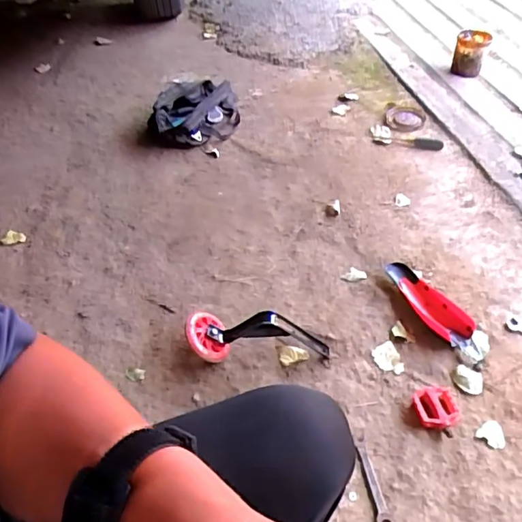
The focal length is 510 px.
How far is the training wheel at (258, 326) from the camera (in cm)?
101.1
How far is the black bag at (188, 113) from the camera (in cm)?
169.5
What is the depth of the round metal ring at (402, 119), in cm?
170.2
